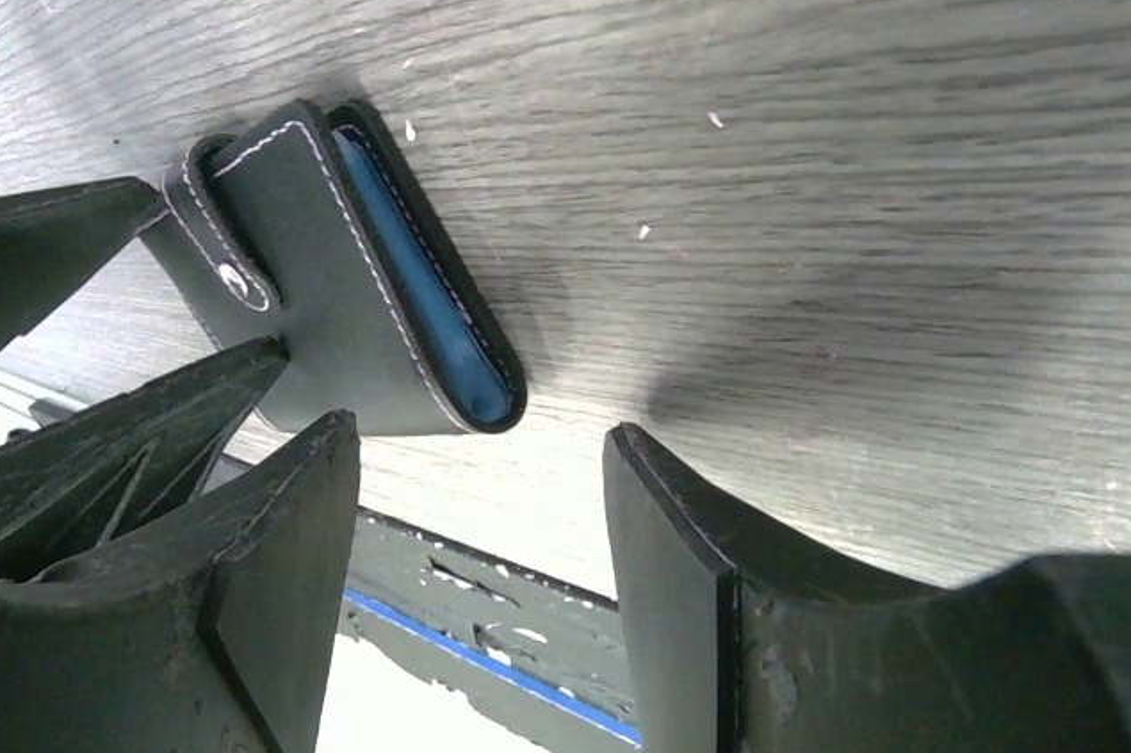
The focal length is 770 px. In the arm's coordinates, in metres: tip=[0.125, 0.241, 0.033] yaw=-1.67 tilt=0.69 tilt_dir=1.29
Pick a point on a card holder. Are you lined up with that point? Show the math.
Card holder: pixel (300, 246)
Where the gripper would land if lowered vertically: (545, 373)
Gap right in the image: about -0.055 m
Gap up in the image: about 0.017 m
Image right, in the arm's axes = (cos(yaw), sin(yaw)) = (cos(-1.67), sin(-1.67)) = (-0.099, -0.995)
Image up, in the arm's axes = (-sin(yaw), cos(yaw)) = (0.995, -0.099)
Move = gap right * image right + gap up * image up = -0.055 * (-0.099, -0.995) + 0.017 * (0.995, -0.099) = (0.022, 0.053) m
Target = tip + move = (0.125, 0.241) + (0.022, 0.053) = (0.147, 0.294) m
Distance to move = sqrt(0.022^2 + 0.053^2) = 0.057 m
Lined up (within 0.02 m)? 0.057 >= 0.02, so no
